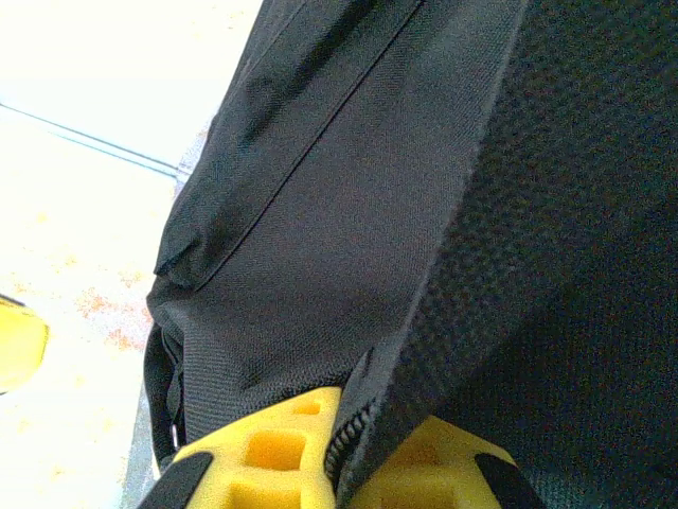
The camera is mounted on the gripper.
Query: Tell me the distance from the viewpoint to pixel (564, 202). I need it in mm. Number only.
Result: 56
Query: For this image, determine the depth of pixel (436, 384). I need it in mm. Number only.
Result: 58
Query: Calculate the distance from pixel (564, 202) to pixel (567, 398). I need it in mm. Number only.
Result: 54
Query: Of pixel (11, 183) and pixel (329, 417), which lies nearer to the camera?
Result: pixel (329, 417)
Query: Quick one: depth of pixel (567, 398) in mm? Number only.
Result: 90
